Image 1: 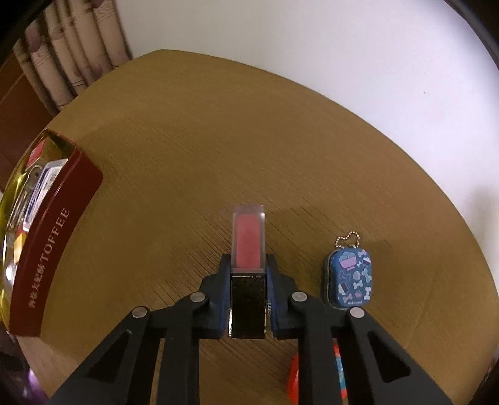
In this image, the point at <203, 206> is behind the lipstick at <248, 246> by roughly 50 millimetres.
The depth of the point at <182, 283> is 136 millimetres.
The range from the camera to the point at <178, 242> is 150 millimetres.
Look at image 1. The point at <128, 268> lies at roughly 138 millimetres from the camera.
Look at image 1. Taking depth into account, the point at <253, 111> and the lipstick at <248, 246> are 176 millimetres apart.
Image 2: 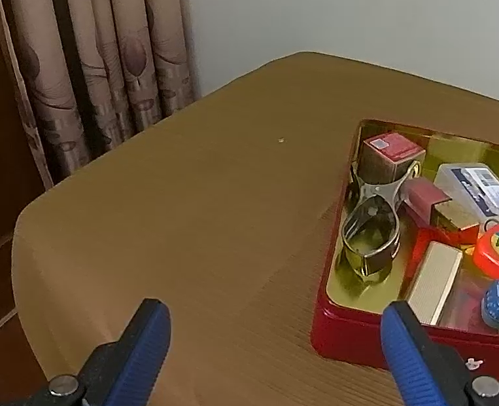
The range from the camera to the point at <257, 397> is 226 millimetres.
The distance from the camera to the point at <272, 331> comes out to 263 millimetres.
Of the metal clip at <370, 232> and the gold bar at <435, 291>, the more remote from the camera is the metal clip.
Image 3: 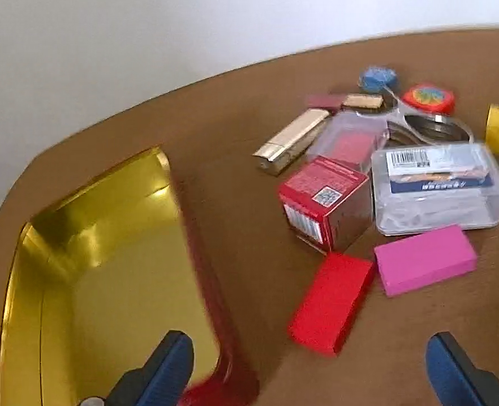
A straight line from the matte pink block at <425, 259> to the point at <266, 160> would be 155 millimetres long.
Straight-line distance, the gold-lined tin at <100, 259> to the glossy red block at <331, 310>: 222 millimetres.
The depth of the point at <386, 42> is 426 millimetres.
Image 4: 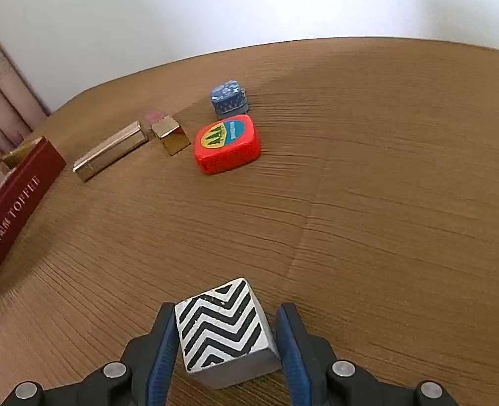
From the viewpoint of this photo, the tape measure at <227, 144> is 212 millimetres away.
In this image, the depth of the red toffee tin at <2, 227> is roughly 259 millimetres.
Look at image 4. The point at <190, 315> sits 106 millimetres from the camera.
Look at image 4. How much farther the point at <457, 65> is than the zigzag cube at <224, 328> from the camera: 141 millimetres.
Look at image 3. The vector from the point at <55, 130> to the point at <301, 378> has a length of 619 millimetres.
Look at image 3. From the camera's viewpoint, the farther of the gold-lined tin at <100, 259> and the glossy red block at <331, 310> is the gold-lined tin.
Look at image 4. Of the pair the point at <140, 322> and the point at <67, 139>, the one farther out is the point at <67, 139>.
